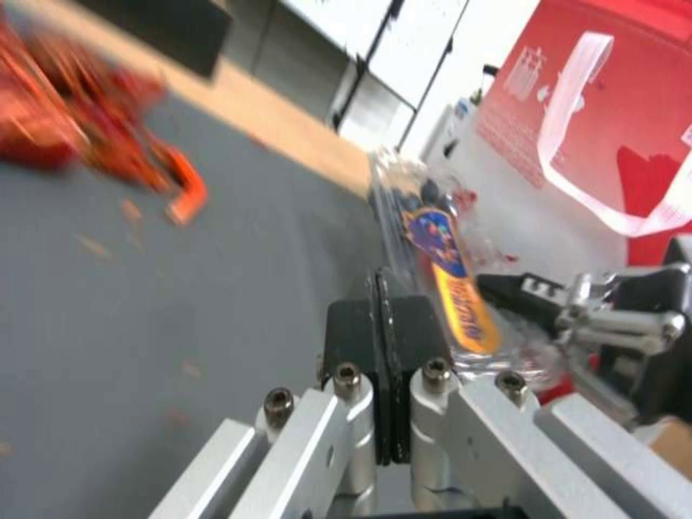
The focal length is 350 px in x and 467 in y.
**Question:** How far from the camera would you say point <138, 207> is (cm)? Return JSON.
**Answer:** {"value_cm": 22.2}

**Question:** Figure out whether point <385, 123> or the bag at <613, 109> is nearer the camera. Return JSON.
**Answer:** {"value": "bag at <613, 109>"}

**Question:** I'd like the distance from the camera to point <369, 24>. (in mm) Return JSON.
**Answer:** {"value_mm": 2393}

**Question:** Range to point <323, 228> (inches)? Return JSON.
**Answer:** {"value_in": 14.4}

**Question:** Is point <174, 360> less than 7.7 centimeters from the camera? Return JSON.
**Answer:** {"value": false}

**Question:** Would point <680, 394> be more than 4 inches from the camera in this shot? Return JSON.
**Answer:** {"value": true}

